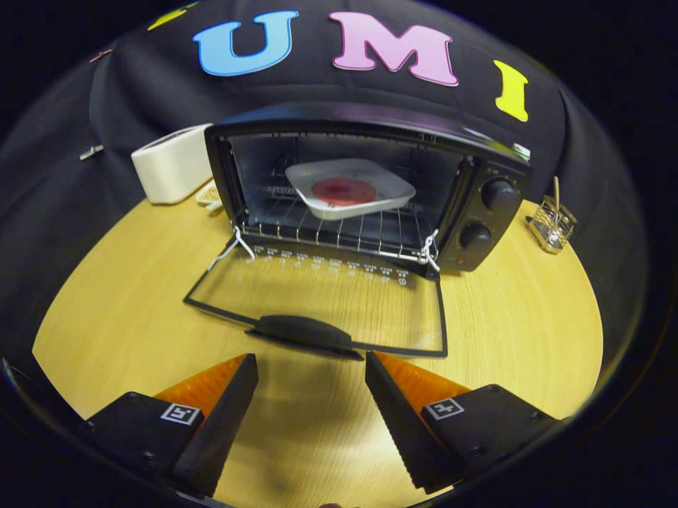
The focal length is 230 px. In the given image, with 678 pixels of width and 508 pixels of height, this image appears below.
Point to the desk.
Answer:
(510,331)

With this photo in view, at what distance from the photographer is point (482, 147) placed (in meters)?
0.156

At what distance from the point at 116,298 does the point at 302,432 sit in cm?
31.2

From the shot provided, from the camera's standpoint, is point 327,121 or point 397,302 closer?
point 327,121

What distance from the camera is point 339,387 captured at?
0.558 ft

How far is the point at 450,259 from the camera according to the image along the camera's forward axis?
259mm

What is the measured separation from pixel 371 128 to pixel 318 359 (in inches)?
9.30

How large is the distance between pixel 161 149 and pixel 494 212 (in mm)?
529

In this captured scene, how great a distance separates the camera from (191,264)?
26.4cm

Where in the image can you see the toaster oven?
[362,190]

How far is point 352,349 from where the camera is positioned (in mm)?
195

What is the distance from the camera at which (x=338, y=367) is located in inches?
7.31

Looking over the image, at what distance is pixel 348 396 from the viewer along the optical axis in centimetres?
16.4

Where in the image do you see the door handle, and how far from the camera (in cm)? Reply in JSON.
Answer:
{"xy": [302, 330], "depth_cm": 20.0}

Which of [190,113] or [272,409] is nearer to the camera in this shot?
[272,409]

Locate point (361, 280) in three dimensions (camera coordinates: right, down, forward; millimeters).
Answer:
(27, 35, 266)

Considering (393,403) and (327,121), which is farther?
(327,121)

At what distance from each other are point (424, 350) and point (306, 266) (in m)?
0.173

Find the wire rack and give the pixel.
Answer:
(334, 229)

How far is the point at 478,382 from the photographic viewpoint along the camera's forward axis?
0.171m

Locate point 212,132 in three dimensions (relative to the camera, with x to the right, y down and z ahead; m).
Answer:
(-0.125, -0.147, 0.182)
